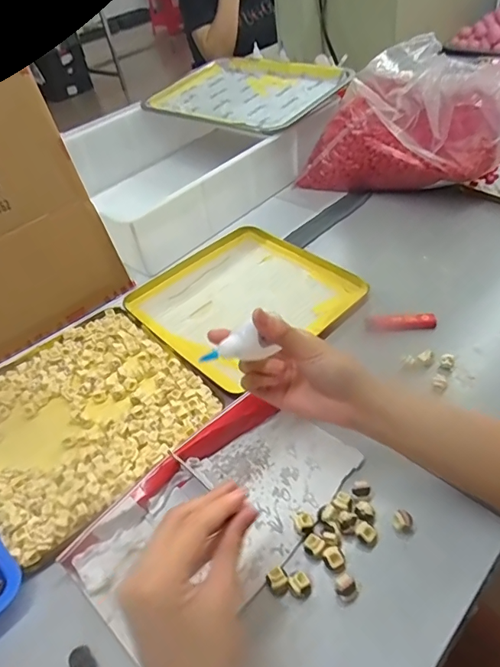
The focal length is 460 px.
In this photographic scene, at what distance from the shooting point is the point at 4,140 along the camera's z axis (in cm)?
50.7

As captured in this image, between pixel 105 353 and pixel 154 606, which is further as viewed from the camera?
pixel 105 353

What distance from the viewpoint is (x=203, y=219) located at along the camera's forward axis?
0.681 meters

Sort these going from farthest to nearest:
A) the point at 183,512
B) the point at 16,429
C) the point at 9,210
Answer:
1. the point at 9,210
2. the point at 16,429
3. the point at 183,512

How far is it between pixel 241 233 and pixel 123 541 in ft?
1.508

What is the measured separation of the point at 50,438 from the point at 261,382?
0.243 meters

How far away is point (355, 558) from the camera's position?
366mm

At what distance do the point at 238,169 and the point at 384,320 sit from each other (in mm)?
326

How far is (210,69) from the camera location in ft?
3.074

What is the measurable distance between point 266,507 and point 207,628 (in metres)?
0.153

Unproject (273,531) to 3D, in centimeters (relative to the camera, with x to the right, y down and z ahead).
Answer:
(2.0, 16.7, 38.6)

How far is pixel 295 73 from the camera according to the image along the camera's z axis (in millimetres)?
868

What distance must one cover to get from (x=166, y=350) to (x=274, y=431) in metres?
0.167

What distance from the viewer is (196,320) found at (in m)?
0.581

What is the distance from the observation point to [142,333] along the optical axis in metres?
0.558

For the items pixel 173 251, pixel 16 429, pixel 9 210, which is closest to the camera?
pixel 16 429

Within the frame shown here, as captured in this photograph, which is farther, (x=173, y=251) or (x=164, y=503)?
(x=173, y=251)

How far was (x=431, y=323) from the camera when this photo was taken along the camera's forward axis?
52.5 centimetres

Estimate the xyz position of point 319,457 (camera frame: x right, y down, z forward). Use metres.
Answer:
(0.064, 0.115, 0.428)

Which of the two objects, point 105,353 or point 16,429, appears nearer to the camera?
point 16,429

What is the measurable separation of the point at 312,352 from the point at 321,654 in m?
0.221

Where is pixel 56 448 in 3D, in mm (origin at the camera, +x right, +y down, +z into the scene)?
(-193, 115, 460)

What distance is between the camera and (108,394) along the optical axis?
0.501 m
